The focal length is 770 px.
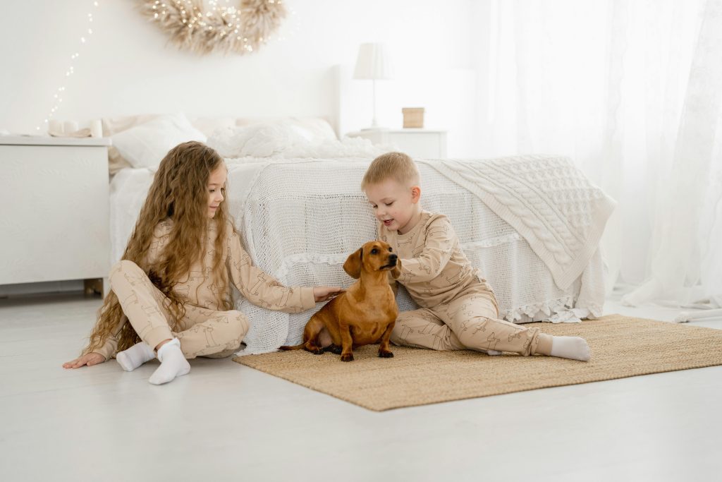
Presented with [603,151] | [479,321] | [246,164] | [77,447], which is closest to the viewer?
[77,447]

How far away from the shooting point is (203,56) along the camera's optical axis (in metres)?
4.28

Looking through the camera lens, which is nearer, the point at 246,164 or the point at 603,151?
the point at 246,164

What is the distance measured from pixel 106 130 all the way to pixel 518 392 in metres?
3.01

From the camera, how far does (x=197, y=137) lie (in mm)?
3875

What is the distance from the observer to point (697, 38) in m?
2.95

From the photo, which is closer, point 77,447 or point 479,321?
point 77,447

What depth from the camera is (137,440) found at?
1.35 m

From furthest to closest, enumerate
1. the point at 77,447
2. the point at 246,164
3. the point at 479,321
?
1. the point at 246,164
2. the point at 479,321
3. the point at 77,447

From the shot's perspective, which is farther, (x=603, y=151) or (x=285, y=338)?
(x=603, y=151)

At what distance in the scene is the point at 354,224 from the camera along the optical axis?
7.33 feet

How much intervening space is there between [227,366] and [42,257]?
5.44 ft

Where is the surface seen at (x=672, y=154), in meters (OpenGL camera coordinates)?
(1.33, 0.37, -3.28)

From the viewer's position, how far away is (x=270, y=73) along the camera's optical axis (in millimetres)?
4484

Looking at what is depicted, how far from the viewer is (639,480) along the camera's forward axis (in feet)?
3.70

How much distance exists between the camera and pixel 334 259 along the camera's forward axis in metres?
2.19

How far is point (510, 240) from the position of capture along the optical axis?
8.08 feet

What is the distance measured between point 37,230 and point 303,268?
1617mm

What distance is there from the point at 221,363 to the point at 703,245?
1.91m

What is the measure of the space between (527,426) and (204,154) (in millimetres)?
1160

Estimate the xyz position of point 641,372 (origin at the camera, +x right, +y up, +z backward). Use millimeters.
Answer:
(642, -300, -1767)

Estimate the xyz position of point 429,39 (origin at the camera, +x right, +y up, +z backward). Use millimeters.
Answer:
(437, 1294, -4953)

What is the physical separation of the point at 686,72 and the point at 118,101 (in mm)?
2779
